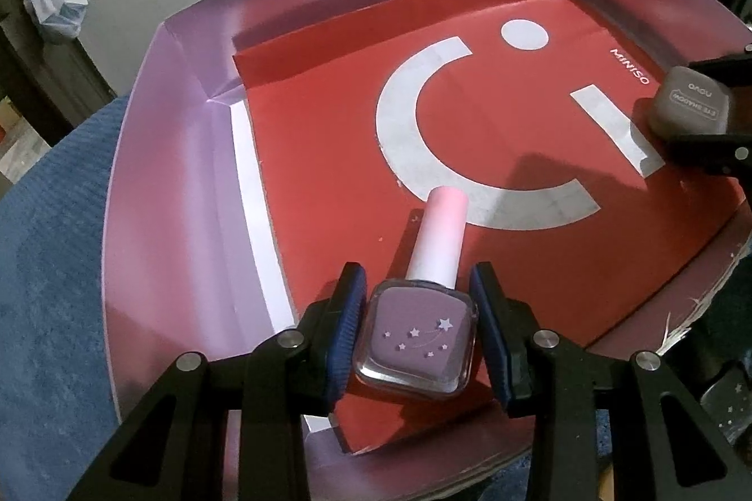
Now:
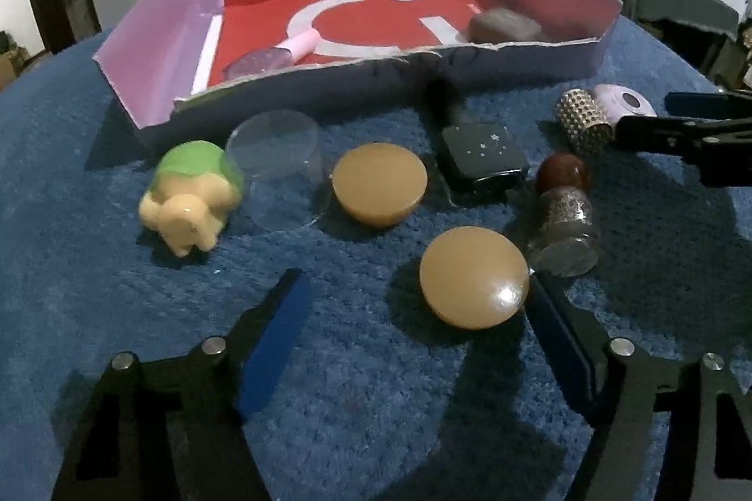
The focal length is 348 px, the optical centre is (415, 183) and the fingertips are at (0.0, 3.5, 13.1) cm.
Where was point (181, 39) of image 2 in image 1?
[197, 174]
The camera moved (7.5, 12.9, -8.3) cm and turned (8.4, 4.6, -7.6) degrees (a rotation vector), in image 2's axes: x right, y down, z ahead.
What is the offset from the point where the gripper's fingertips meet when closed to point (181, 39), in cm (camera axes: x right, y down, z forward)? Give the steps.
Same point in image 1: (197, 174)
Lens distortion: too large to triangulate
Depth by eye ≈ 22.6 cm
Right of the camera ≈ -19.7 cm
Down from the camera ≈ -12.1 cm
Offset = (right, down, depth) - fingertips = (-19.7, -12.1, 22.6) - (0.0, 3.5, 13.1) = (-19.7, -15.6, 9.5) cm
Between the fingers? no
